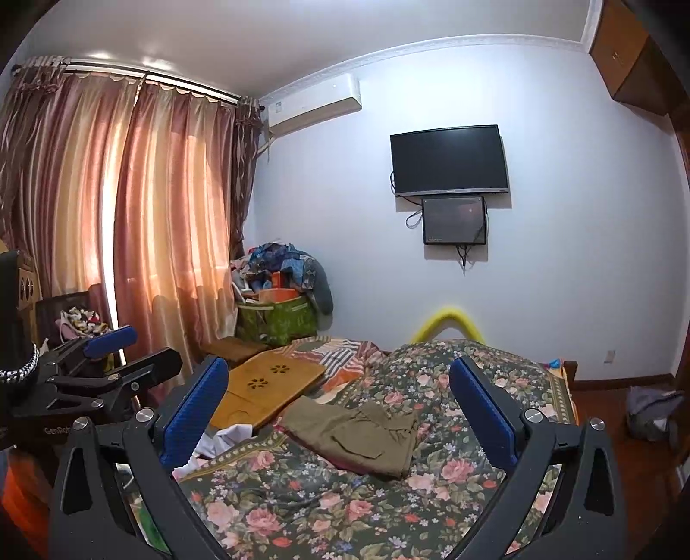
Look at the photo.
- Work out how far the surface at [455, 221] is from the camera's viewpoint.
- 1.45 m
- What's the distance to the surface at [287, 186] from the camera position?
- 2.13 m
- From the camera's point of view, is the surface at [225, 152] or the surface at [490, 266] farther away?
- the surface at [225, 152]
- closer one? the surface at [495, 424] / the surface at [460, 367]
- the surface at [495, 424]
